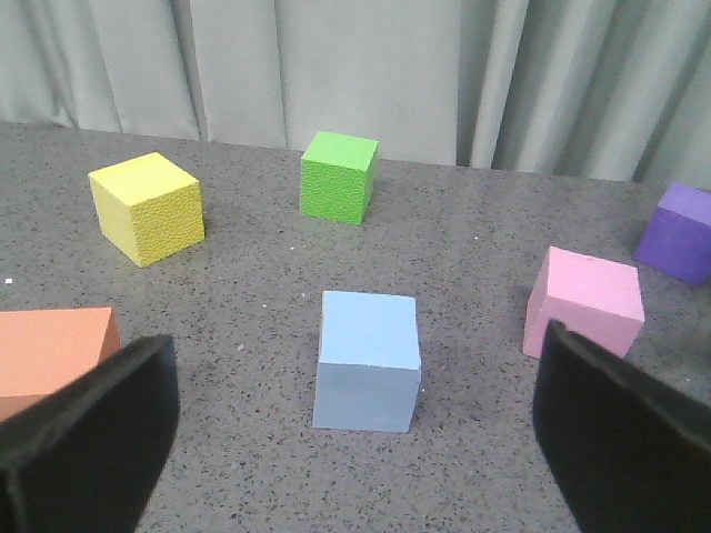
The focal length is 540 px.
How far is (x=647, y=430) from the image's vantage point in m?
0.073

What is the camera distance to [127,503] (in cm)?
8.1

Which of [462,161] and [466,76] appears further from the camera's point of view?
[462,161]

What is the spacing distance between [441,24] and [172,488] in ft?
1.519

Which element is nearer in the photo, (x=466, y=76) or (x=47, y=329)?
(x=47, y=329)

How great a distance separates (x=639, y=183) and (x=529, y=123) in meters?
0.145

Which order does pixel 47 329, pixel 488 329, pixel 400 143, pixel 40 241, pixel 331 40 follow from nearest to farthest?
pixel 47 329, pixel 488 329, pixel 40 241, pixel 331 40, pixel 400 143

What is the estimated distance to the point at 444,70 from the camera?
569 millimetres

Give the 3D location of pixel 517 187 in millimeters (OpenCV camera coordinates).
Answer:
(178, -60, 604)

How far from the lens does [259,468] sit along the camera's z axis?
1.030ft

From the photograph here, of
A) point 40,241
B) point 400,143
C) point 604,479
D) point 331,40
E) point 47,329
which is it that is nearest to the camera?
point 604,479

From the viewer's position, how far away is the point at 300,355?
38.3 cm

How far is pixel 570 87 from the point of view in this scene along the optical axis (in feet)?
1.956

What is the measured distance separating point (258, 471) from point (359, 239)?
23.8cm

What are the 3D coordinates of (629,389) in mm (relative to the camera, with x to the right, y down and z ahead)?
(38, 21, 77)

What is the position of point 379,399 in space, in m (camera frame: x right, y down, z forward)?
(0.014, 0.092, 0.320)

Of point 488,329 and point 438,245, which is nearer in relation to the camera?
point 488,329

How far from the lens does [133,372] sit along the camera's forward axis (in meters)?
0.083

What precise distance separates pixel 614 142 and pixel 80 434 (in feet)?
2.144

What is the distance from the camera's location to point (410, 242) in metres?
0.503

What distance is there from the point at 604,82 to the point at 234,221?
434 mm

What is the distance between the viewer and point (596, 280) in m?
0.383

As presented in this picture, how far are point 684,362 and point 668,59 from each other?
1.056 feet
